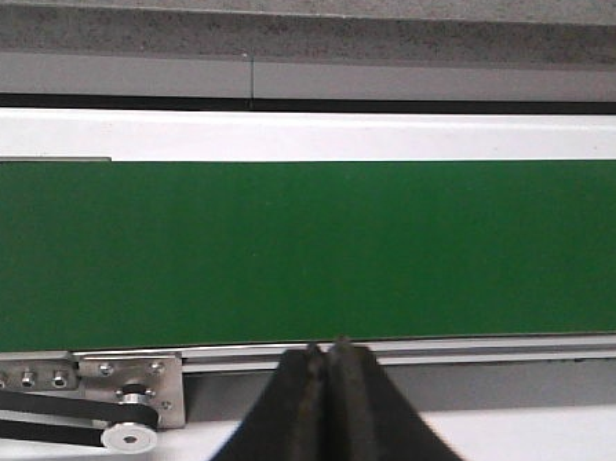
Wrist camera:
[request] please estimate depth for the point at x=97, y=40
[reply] about 55.2 cm
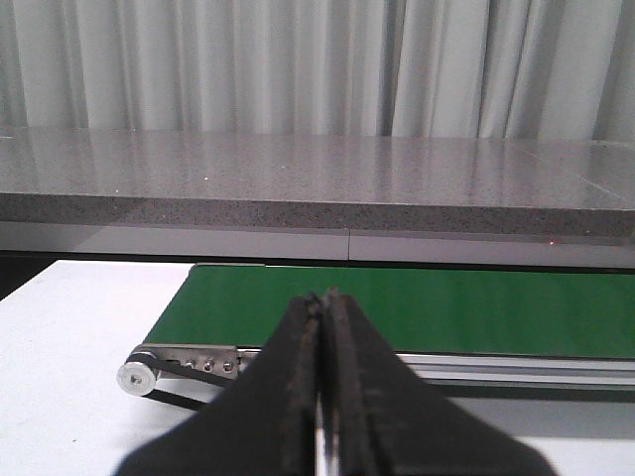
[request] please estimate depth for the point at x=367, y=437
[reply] about 6.6 cm
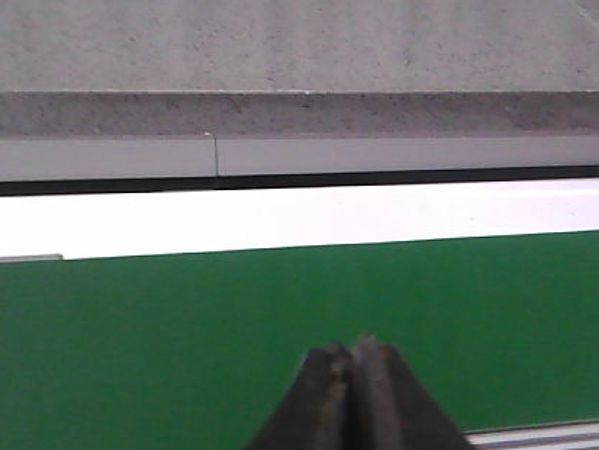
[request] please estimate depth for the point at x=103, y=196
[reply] about 60.9 cm
